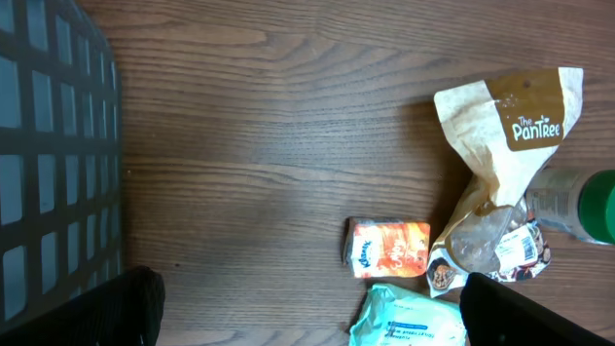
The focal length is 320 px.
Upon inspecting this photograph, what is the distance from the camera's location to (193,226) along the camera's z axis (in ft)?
0.962

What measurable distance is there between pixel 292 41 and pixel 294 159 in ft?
0.363

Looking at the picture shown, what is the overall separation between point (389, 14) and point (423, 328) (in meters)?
0.312

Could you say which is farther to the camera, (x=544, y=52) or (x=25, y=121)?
(x=544, y=52)

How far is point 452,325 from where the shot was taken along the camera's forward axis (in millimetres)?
311

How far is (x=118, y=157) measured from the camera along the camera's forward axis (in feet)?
0.836

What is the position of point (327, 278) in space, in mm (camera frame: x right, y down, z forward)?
(20, 105, 314)

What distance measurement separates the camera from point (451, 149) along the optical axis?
32.6 centimetres

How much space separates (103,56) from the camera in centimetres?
22.1

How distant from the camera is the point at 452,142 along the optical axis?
263 millimetres

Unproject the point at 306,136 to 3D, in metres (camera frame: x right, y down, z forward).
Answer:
(-0.001, -0.034, 0.304)

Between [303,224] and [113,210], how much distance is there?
0.160 meters

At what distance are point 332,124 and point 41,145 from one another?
8.75 inches

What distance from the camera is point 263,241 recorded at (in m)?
0.303

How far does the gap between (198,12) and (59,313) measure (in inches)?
11.18

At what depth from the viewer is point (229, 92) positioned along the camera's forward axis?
291 millimetres

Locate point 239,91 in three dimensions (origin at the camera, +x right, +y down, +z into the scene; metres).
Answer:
(-0.062, -0.075, 0.293)

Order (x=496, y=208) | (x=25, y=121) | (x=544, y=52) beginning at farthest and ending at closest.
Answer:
(x=544, y=52), (x=496, y=208), (x=25, y=121)

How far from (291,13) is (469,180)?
0.247 m

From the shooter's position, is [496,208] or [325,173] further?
[325,173]

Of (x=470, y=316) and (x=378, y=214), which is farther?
(x=378, y=214)

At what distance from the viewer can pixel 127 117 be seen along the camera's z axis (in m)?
0.280

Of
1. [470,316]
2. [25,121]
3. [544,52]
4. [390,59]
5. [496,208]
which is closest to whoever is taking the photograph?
[470,316]
